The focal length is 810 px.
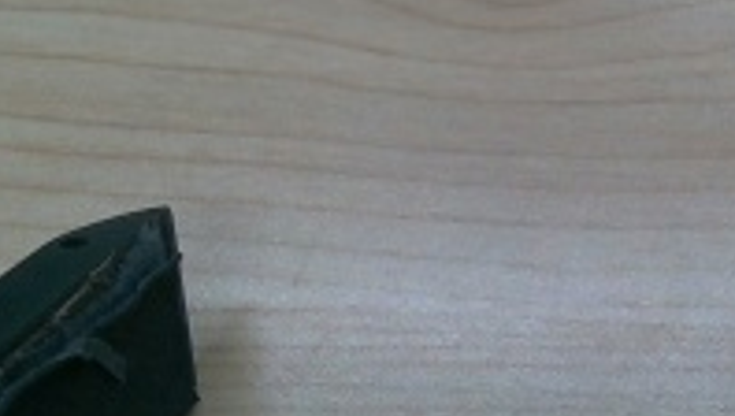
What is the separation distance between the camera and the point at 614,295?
0.098m

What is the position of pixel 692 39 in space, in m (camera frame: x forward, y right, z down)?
(0.112, 0.047, -0.025)

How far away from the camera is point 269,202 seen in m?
0.112

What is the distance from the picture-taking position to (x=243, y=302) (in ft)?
0.351

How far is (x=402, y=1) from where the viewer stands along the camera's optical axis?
12.3 cm

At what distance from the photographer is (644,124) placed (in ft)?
0.352

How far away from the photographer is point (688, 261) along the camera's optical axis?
0.321ft

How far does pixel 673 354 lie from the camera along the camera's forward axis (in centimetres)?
9.3

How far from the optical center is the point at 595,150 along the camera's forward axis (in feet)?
0.351

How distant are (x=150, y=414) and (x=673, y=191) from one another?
2.69 inches

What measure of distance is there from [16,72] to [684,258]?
0.328 ft

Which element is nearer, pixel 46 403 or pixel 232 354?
pixel 46 403

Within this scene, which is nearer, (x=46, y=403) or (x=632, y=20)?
(x=46, y=403)

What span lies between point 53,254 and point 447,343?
0.045 metres

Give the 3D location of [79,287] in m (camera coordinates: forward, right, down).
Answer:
(0.075, -0.025, 0.007)

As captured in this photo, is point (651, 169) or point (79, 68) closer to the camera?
point (651, 169)

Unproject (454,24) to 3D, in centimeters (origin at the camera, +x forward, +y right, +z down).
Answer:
(12.0, 1.3, -2.7)

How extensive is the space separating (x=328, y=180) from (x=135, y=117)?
31mm

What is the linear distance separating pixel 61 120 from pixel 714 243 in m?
0.093

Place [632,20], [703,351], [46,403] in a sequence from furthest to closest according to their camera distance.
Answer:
[632,20] > [703,351] > [46,403]

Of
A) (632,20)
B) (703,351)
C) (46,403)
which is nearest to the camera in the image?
(46,403)

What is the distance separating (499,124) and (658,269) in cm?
3.0

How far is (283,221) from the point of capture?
4.36 inches
